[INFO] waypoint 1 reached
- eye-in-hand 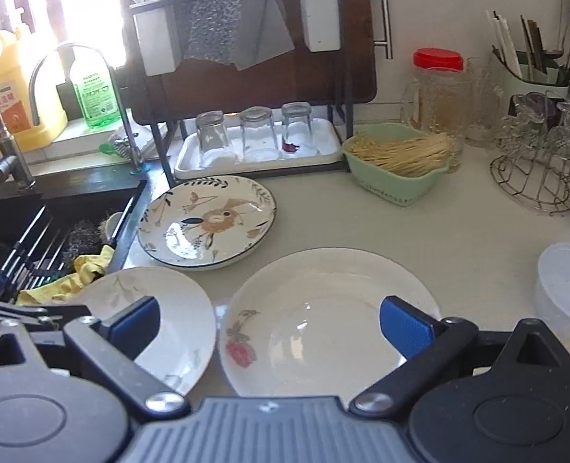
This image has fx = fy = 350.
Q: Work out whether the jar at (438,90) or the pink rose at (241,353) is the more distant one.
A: Out of the jar at (438,90) and the pink rose at (241,353), the one further from the camera is the jar.
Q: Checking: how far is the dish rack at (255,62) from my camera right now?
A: Relative to the camera, the dish rack at (255,62) sits at a depth of 45.3 cm.
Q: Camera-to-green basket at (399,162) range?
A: From the viewpoint of this photo, the green basket at (399,162) is 45.7 cm away.
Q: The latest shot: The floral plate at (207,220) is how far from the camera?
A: Measured from the camera, the floral plate at (207,220) is 47.6 cm away.
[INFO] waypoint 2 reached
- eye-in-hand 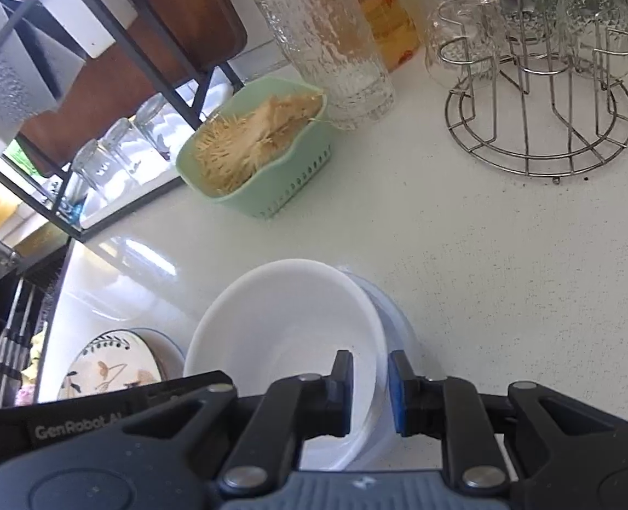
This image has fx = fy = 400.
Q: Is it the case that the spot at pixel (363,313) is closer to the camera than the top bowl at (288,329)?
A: Yes
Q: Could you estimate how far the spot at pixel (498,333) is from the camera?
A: In camera coordinates, the spot at pixel (498,333) has a depth of 22.8 cm.
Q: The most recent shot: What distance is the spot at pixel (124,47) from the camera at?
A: The z-distance from the camera to the spot at pixel (124,47) is 31.4 cm.
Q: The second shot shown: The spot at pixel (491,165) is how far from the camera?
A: In camera coordinates, the spot at pixel (491,165) has a depth of 28.9 cm.
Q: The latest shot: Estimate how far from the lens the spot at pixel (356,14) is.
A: From the lens, the spot at pixel (356,14) is about 30.7 cm away.
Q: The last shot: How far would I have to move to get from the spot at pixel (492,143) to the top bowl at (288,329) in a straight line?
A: Measured point to point, the spot at pixel (492,143) and the top bowl at (288,329) are 22.2 cm apart.
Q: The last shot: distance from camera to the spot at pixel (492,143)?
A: In camera coordinates, the spot at pixel (492,143) has a depth of 29.7 cm.
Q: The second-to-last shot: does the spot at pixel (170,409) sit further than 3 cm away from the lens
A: Yes
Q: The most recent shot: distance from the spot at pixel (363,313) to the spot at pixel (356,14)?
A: Going straight from the spot at pixel (363,313) to the spot at pixel (356,14) covers 27.2 cm.
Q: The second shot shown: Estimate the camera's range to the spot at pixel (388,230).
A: Relative to the camera, the spot at pixel (388,230) sits at a depth of 30.4 cm.
